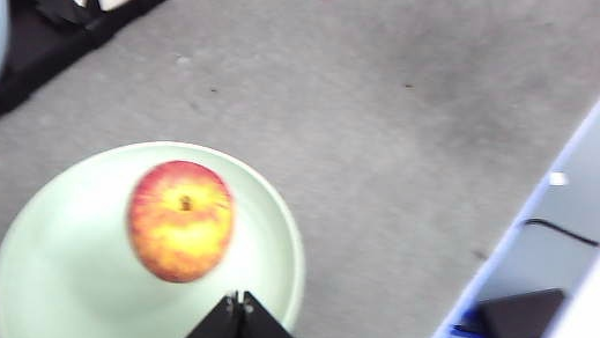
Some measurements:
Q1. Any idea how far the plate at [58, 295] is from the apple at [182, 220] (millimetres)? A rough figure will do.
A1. ~112 millimetres

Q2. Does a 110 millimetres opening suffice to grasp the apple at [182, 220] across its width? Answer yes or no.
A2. yes

